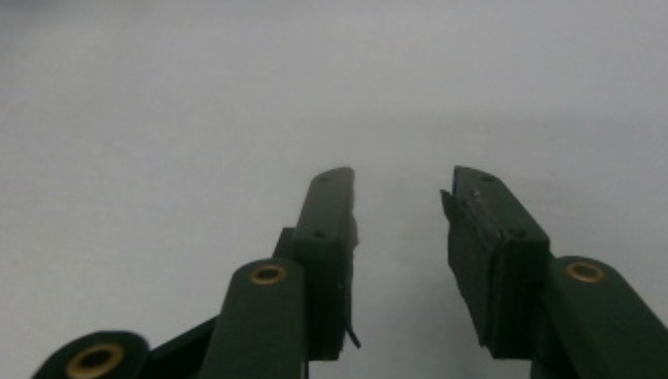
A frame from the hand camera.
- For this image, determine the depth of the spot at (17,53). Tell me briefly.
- Depth: 257 mm.
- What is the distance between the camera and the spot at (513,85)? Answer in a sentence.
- The depth is 155 mm.
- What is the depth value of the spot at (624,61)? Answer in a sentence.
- That's 148 mm.
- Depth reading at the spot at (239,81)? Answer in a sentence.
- That's 195 mm.
